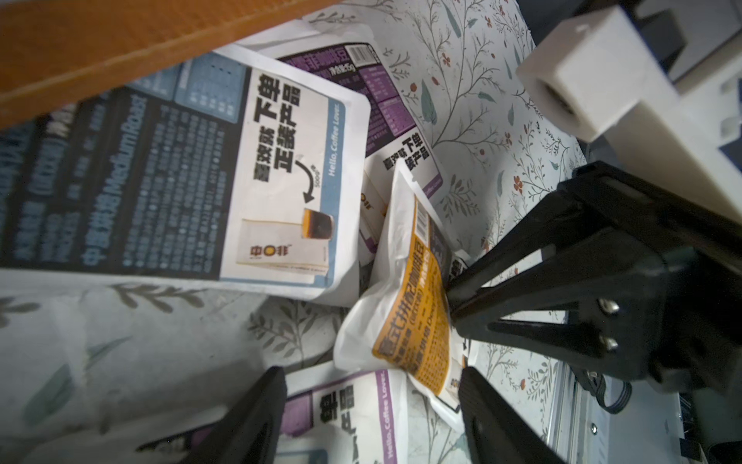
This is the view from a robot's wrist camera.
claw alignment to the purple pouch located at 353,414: 8 millimeters to the left, 34 millimeters down
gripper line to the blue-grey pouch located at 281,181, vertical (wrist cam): 59 millimeters up
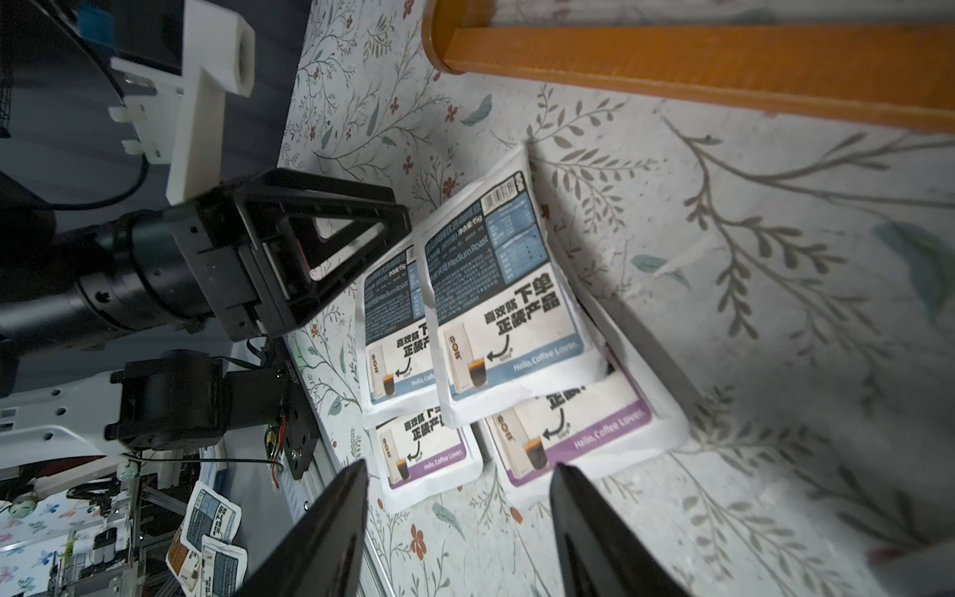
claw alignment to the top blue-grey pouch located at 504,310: 19 millimeters to the right, 6 millimeters up
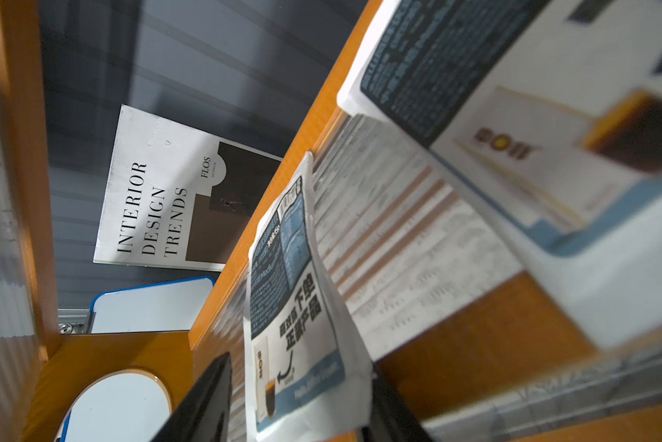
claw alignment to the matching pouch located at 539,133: 58 millimeters to the right, 77 millimeters up
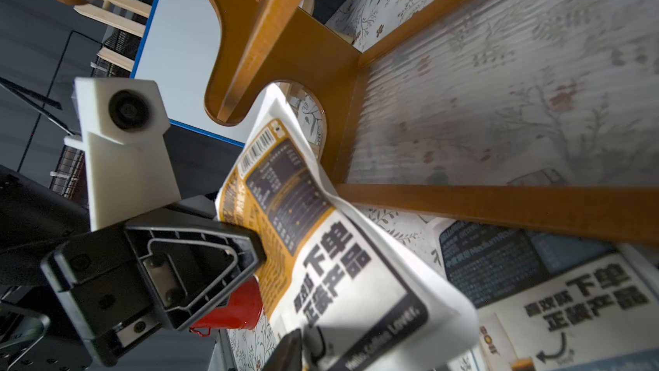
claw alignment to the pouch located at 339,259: 4 millimeters to the left, 39 millimeters up
